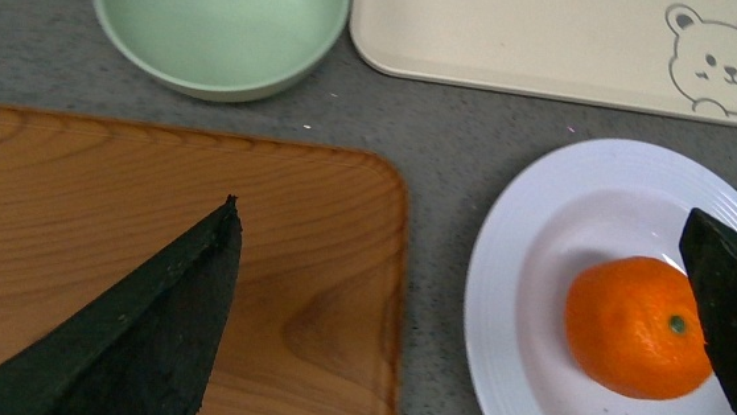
Prompt: Is a right pan the correct fix for the wooden board at [89, 193] being off-centre?
Response: no

Prompt: Is the pixel column number of the wooden board at [89, 193] higher than that of the image's centre column?
Response: no

